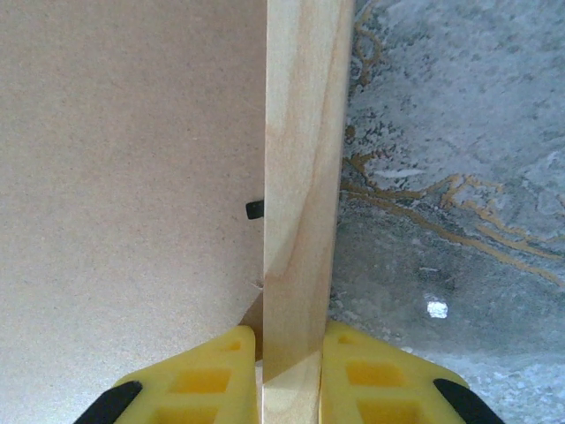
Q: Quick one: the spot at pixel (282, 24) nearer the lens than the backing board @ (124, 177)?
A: Yes.
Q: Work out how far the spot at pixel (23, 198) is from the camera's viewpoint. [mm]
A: The camera is 104 millimeters from the spot at pixel (23, 198).
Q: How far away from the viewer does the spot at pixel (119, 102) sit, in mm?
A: 91 millimeters or so.
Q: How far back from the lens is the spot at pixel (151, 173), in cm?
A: I'd say 9.5 centimeters.
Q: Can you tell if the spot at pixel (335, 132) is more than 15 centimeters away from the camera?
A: No.
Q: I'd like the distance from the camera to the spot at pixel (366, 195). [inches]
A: Close to 3.3 inches.
